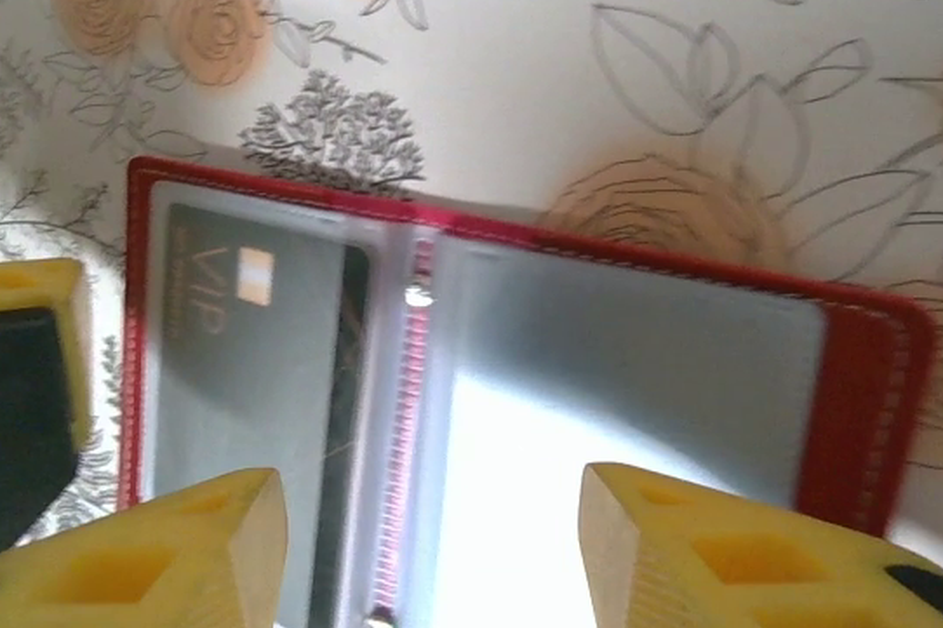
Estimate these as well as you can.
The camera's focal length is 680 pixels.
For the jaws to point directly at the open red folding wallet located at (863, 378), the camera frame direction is up.
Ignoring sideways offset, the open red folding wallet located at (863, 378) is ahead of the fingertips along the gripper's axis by 1 cm.
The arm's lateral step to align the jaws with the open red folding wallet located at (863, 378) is 6 cm to the right.
